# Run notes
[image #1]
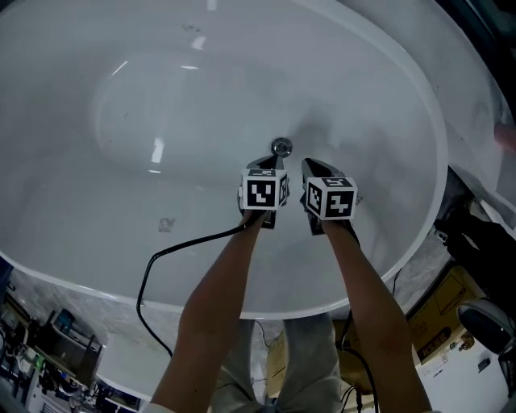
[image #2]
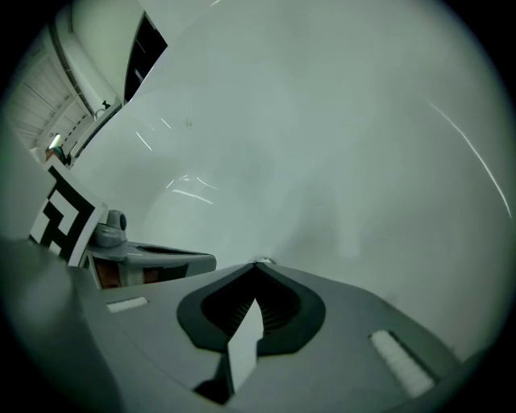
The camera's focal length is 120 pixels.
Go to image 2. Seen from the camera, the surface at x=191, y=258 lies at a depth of 0.108 m.
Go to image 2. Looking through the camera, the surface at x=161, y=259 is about 0.081 m away.
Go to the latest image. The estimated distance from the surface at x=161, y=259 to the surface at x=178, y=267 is 0.019 m.
